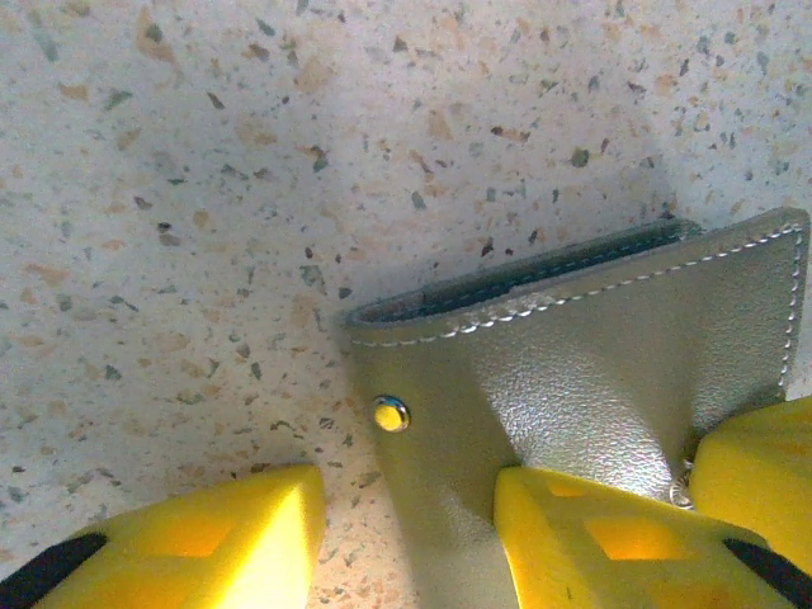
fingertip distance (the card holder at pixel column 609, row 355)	4cm
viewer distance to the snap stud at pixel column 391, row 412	8cm
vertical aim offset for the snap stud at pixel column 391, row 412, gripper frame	2cm up
